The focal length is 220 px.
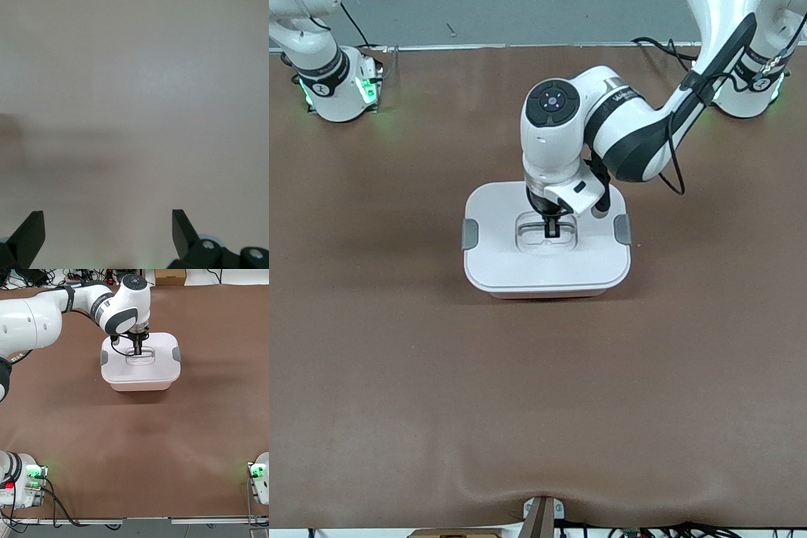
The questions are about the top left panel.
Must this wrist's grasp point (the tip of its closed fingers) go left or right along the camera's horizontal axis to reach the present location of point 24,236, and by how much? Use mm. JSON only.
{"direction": "left", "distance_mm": 42}

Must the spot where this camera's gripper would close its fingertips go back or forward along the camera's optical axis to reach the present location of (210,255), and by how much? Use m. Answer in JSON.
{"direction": "back", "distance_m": 0.064}

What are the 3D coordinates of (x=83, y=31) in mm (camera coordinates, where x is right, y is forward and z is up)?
(-136, 573, 276)

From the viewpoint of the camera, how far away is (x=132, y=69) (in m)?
0.591

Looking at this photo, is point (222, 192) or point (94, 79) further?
point (222, 192)

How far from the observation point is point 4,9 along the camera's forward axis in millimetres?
559

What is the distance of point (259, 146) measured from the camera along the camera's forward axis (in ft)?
2.068

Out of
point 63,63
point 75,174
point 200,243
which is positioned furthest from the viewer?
point 75,174

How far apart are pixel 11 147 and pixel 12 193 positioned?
14.4 cm

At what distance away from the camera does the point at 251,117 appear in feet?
2.024

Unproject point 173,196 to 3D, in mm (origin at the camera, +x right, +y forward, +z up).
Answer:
(115, 652, -186)

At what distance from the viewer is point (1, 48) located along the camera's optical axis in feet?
1.888

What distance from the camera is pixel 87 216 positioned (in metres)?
0.660

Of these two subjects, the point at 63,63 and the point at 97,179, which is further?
the point at 97,179

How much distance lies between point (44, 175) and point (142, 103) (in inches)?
14.14

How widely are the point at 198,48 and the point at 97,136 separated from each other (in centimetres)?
36.3

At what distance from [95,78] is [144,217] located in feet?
1.435

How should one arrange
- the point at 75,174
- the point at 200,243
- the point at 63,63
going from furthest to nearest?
the point at 75,174, the point at 63,63, the point at 200,243

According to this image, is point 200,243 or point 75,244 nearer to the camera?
point 200,243

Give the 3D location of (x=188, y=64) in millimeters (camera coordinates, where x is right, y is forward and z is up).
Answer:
(145, 591, 189)

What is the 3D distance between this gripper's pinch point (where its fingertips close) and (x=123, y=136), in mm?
461

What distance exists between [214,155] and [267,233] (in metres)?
0.303

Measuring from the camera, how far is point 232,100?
60.8cm

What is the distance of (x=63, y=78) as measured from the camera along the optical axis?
0.592 m

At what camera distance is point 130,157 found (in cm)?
63.1

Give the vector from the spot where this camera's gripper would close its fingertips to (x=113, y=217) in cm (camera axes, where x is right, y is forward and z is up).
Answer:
(-4.5, 49.8, -19.3)

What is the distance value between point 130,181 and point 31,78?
409mm
